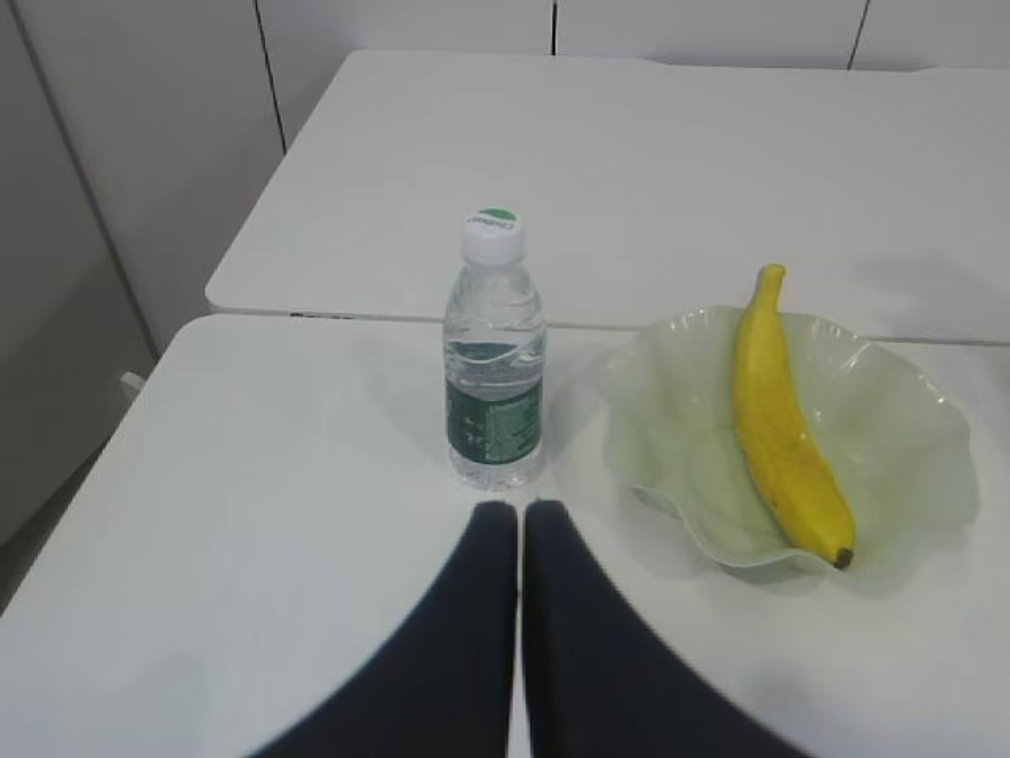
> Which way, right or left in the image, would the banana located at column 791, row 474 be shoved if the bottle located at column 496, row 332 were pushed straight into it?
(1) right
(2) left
1
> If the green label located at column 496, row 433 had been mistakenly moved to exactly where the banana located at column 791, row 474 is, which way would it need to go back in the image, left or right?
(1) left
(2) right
1
